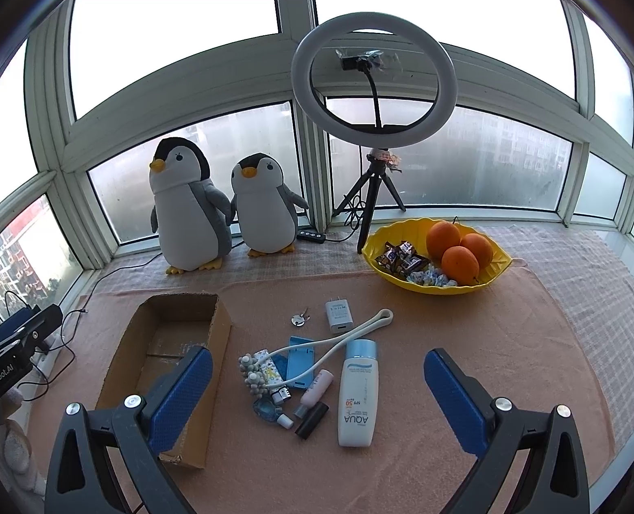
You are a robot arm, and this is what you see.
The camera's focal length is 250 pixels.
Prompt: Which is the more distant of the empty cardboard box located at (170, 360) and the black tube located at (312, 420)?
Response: empty cardboard box

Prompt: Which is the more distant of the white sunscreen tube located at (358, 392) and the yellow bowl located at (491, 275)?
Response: yellow bowl

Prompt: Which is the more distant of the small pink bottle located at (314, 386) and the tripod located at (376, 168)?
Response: tripod

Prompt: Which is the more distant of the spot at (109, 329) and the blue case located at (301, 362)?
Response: spot at (109, 329)

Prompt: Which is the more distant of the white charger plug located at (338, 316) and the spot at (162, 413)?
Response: white charger plug located at (338, 316)

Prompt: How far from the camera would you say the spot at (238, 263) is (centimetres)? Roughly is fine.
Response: 53

